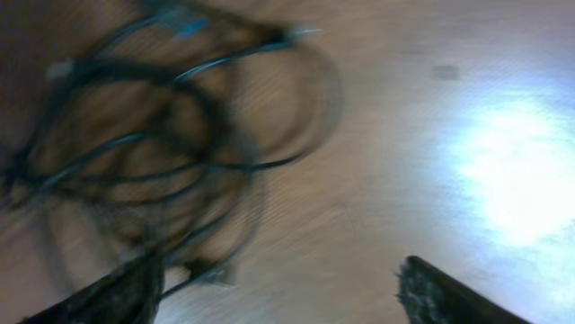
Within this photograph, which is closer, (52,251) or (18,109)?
(18,109)

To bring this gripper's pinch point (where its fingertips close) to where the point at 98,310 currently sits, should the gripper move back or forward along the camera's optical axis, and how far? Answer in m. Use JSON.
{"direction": "back", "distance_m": 0.033}

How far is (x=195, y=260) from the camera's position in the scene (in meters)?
0.185

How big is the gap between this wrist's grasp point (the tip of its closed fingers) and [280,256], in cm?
9.0

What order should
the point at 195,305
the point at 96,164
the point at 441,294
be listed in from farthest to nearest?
the point at 195,305 → the point at 96,164 → the point at 441,294

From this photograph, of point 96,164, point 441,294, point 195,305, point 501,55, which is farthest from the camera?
point 195,305

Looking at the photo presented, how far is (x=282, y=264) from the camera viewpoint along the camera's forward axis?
0.601ft

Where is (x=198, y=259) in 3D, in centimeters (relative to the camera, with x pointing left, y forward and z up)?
(5.5, 18.5, -6.2)

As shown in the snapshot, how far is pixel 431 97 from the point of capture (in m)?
0.155

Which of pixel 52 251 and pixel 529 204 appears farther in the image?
pixel 52 251

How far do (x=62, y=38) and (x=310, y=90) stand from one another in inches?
5.33

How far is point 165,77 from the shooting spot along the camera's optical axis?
6.19 inches

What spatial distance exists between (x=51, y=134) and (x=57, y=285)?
0.104 metres

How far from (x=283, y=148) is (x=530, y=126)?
0.442 feet

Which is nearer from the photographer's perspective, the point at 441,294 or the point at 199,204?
the point at 441,294

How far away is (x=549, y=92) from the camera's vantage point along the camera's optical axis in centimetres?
15.2

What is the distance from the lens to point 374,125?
15.9 cm

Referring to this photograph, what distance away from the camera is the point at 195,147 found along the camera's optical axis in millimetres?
166

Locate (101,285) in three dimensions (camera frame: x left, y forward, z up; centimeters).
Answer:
(4.3, 6.8, -2.9)

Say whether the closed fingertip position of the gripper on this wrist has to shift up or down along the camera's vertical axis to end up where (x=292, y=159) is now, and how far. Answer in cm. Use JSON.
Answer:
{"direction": "up", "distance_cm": 3.6}

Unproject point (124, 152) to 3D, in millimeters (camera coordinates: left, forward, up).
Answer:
(93, 169, 5)

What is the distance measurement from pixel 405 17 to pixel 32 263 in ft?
0.886

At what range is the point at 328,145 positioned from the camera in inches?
6.42

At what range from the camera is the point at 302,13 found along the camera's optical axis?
0.147 m

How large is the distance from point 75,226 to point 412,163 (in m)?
0.209

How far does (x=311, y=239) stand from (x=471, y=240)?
0.316ft

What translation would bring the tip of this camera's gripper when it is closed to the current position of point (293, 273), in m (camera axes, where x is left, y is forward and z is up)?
(-0.006, 0.090, -0.036)
